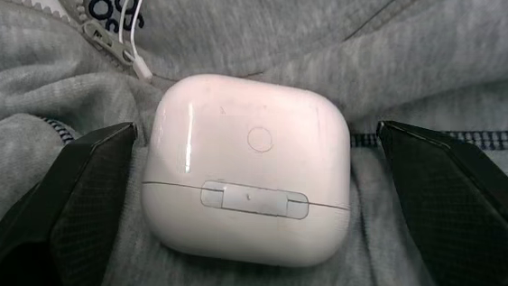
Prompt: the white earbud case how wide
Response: 4.9 cm, roughly.

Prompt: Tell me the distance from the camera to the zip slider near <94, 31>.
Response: The depth is 13.2 cm.

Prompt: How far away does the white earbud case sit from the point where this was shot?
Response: That's 8.0 cm.

